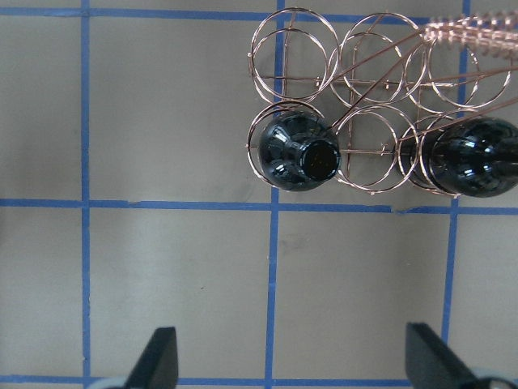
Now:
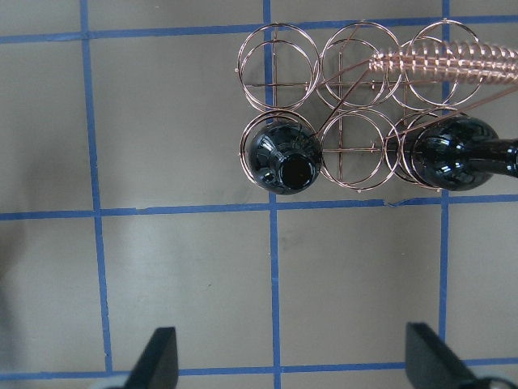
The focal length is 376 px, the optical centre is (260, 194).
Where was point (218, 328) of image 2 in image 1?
[208, 335]
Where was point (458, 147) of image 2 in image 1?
[486, 149]
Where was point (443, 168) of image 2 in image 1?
[466, 172]
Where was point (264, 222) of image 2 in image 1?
[264, 223]
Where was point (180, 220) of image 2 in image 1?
[175, 216]
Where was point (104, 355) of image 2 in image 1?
[82, 359]
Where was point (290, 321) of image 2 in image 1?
[285, 330]
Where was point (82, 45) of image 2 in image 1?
[82, 23]
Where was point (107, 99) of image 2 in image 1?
[104, 82]
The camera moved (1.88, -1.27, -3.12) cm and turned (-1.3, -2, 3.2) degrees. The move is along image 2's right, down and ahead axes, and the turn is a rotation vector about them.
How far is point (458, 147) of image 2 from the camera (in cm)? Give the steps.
Match in image 1: (486, 149)
Lens distortion: small
Corrected for the turn = (486, 149) rotated by (1.3, 2, -3.2) degrees = (502, 126)
Parallax in x = 502 − 458 = 44 px
Pixels from centre = 502 − 260 = 242 px
Depth = (focal length × move right − pixels from centre × move ahead) ÷ parallax = (376 × 1.88 − 242 × (-3.12)) ÷ 44 = (706.88 − (-755.04)) ÷ 44 = 1461.92 ÷ 44 = 33.2 cm
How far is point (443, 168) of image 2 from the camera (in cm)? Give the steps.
Match in image 1: (466, 172)
Lens distortion: small
Corrected for the turn = (466, 172) rotated by (1.3, 2, -3.2) degrees = (482, 151)
Parallax in x = 482 − 443 = 39 px
Pixels from centre = 482 − 260 = 222 px
Depth = (focal length × move right − pixels from centre × move ahead) ÷ parallax = (376 × 1.88 − 222 × (-3.12)) ÷ 39 = (706.88 − (-692.64)) ÷ 39 = 1399.52 ÷ 39 = 35.9 cm
